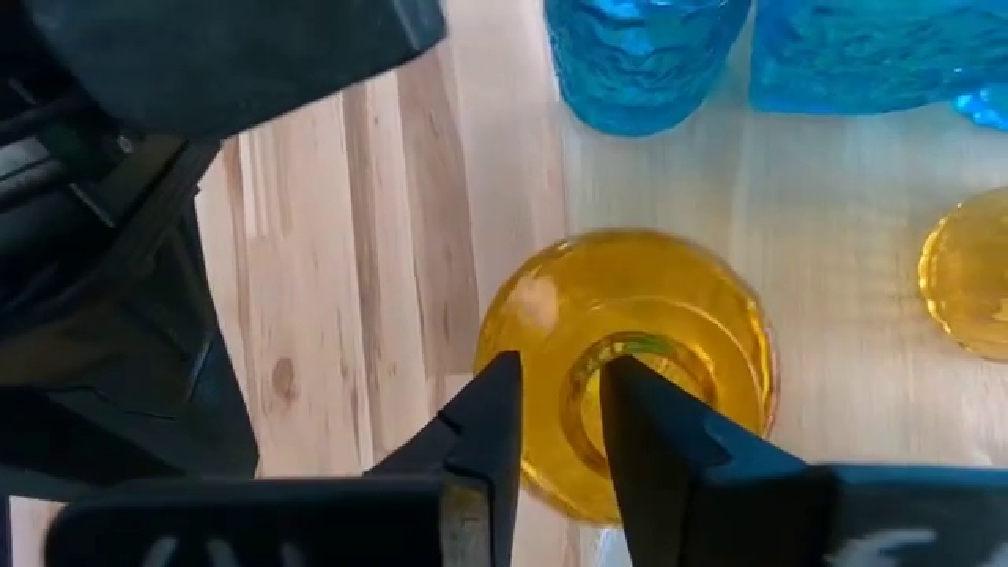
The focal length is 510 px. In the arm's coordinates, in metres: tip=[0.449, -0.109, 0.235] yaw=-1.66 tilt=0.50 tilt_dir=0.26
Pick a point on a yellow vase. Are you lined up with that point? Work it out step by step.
Yellow vase: at (964, 259)
Where the gripper would land: (562, 370)
Offset right in the picture ≈ 0.121 m
Offset up in the picture ≈ 0.032 m
Picture right, in the arm's axes = (cos(yaw), sin(yaw)) = (cos(-1.66), sin(-1.66)) = (-0.089, -0.996)
Picture up, in the arm's axes = (-sin(yaw), cos(yaw)) = (0.996, -0.089)
Move = offset right * picture right + offset up * picture up = 0.121 * (-0.089, -0.996) + 0.032 * (0.996, -0.089) = (0.021, -0.123) m
Goal = tip + move = (0.449, -0.109) + (0.021, -0.123) = (0.470, -0.232) m
Distance to move = sqrt(0.021^2 + (-0.123)^2) = 0.125 m
Lined up (within 0.02 m)? 0.125 >= 0.02, so no
